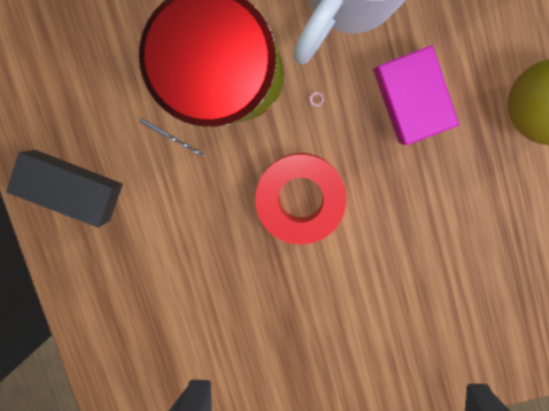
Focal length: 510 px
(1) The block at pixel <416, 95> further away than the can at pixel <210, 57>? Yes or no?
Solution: yes
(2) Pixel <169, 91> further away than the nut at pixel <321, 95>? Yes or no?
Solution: no
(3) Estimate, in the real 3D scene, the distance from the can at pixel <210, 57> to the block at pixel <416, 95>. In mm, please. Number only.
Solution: 152
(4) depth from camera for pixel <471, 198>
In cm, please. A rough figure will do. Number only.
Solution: 37
